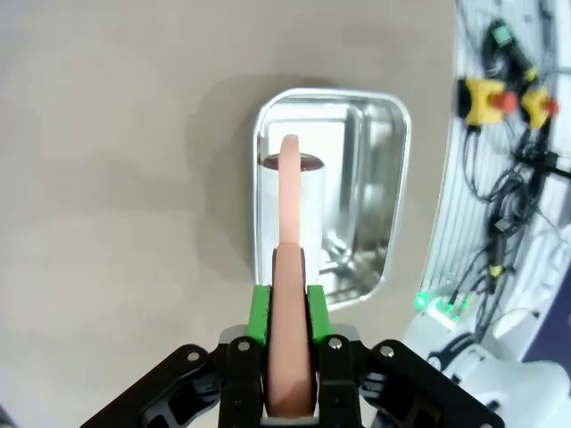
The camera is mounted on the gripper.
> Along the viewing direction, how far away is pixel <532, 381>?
40 cm.
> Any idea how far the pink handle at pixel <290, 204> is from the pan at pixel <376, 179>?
14 cm.
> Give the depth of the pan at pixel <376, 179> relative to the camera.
28 cm.
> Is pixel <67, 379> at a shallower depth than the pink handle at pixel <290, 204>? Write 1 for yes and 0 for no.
0
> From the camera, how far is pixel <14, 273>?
22 cm.
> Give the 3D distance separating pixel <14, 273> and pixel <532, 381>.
75 cm.
